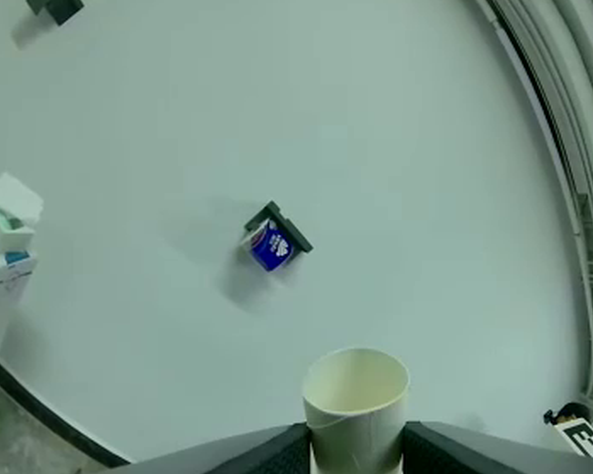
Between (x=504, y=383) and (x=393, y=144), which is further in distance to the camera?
(x=504, y=383)

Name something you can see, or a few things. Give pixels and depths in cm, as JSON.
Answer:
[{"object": "bare pale cardboard tube", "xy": [358, 391], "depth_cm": 9.7}, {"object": "small dark holder", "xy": [290, 229], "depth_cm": 70.1}]

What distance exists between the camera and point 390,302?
0.87 metres

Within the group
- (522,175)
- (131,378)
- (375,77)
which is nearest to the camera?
(131,378)

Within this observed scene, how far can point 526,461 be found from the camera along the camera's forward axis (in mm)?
37

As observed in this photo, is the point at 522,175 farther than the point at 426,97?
Yes

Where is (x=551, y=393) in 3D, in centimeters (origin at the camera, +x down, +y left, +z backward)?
(132.6, -229.8, -130.0)

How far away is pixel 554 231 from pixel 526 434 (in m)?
1.91

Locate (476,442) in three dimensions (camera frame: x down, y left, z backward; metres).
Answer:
(0.069, -0.060, -0.055)

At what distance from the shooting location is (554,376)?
1.28 meters

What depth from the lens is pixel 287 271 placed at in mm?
795

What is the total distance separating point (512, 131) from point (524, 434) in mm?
2490

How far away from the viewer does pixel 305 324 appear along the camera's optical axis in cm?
80.9

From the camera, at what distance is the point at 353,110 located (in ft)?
2.72

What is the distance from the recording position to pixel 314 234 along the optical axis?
0.81 meters

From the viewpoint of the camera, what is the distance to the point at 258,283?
2.553ft

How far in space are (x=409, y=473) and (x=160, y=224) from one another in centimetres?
78.8

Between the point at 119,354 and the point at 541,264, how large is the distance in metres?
2.06
